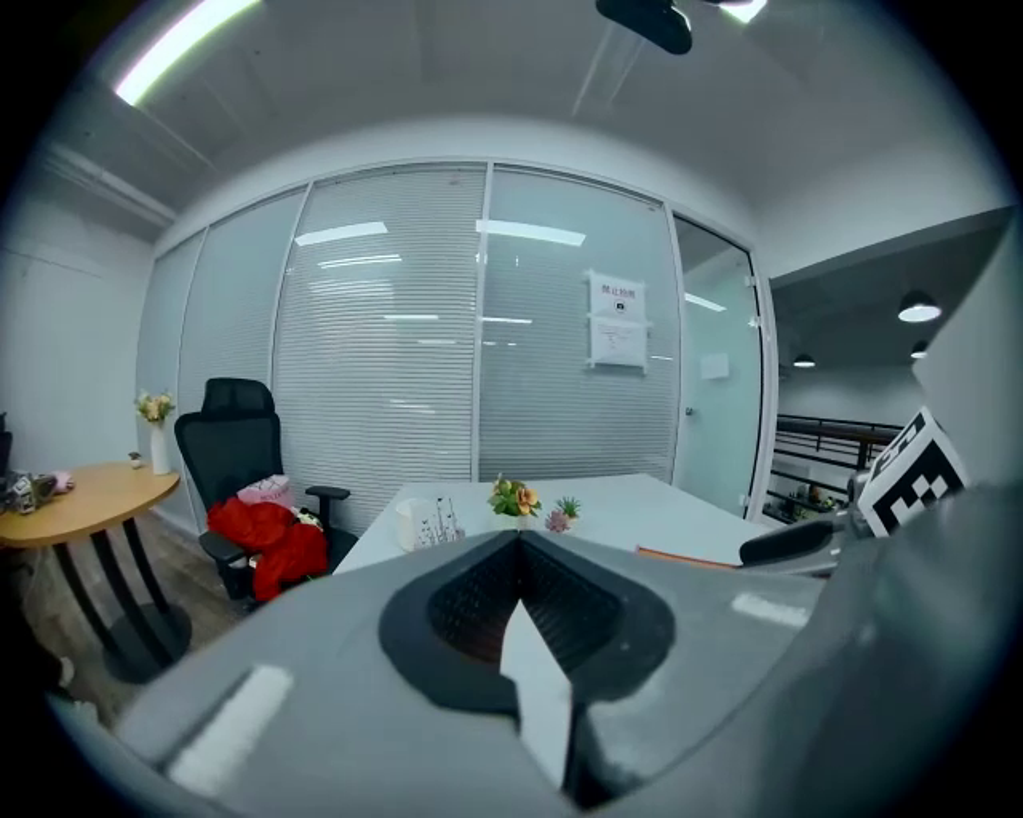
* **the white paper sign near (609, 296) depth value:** 42.4 inches
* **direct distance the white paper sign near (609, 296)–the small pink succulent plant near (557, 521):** 42.1 inches
